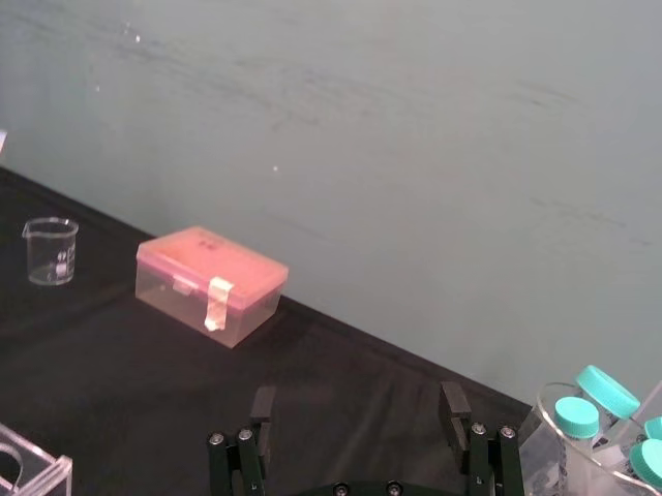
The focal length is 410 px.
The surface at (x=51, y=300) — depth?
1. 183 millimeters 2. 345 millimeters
2. 345 millimeters
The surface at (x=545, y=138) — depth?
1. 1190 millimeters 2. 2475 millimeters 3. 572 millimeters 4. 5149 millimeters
3. 572 millimeters
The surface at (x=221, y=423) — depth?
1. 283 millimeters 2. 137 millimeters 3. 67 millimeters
1. 283 millimeters
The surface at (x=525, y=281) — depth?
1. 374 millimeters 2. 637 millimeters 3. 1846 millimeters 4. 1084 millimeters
2. 637 millimeters
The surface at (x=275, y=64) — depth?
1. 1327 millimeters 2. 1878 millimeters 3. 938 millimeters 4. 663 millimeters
4. 663 millimeters
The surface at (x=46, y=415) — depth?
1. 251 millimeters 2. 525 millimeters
1. 251 millimeters
